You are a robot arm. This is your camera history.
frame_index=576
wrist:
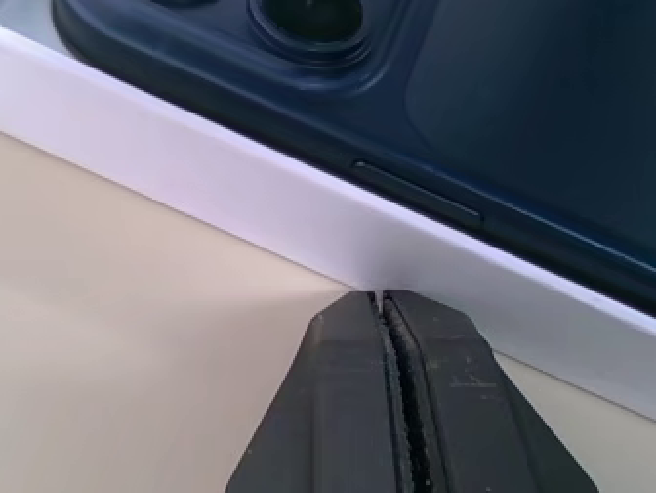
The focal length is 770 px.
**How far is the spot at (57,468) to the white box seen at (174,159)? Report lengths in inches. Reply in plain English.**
Between the spot at (57,468) and the white box seen at (174,159), the distance is 1.6 in.

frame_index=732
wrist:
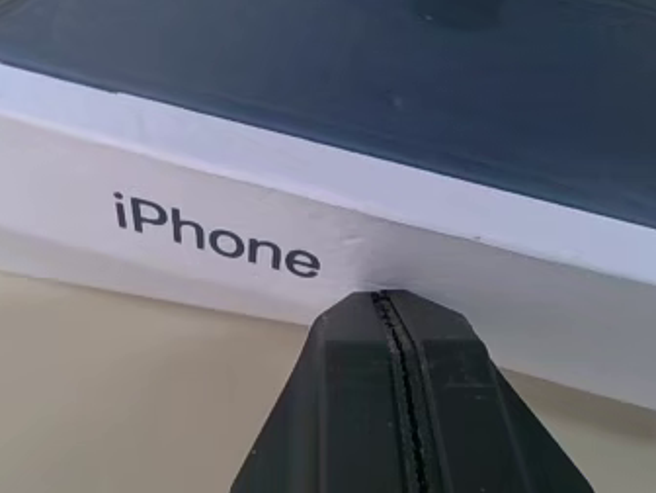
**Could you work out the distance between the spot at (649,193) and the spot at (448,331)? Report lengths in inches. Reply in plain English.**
The spot at (649,193) and the spot at (448,331) are 1.4 in apart.

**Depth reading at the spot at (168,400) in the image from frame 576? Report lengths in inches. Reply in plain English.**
The spot at (168,400) in the image from frame 576 sits 3.7 in from the camera.

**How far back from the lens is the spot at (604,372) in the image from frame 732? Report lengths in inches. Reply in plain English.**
The z-distance from the camera to the spot at (604,372) in the image from frame 732 is 4.0 in.

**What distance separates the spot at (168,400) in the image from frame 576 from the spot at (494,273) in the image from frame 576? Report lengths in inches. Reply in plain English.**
The actual distance between the spot at (168,400) in the image from frame 576 and the spot at (494,273) in the image from frame 576 is close to 1.7 in.

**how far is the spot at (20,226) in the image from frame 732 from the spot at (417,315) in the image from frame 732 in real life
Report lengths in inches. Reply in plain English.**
Measured point to point, the spot at (417,315) in the image from frame 732 and the spot at (20,226) in the image from frame 732 are 2.3 in apart.

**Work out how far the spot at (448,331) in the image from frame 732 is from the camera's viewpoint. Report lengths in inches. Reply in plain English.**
Judging by eye, the spot at (448,331) in the image from frame 732 is 3.2 in from the camera.

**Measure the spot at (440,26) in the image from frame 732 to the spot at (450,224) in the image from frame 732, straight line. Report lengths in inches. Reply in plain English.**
The straight-line distance between the spot at (440,26) in the image from frame 732 and the spot at (450,224) in the image from frame 732 is 1.5 in.

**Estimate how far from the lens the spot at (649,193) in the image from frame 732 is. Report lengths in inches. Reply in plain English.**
The distance between the camera and the spot at (649,193) in the image from frame 732 comes out to 3.8 in.

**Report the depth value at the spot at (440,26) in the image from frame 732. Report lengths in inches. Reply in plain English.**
The depth of the spot at (440,26) in the image from frame 732 is 4.4 in.

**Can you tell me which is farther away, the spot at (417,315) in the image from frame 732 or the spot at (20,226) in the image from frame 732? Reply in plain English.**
Of the spot at (417,315) in the image from frame 732 and the spot at (20,226) in the image from frame 732, the camera is farther from the spot at (20,226) in the image from frame 732.

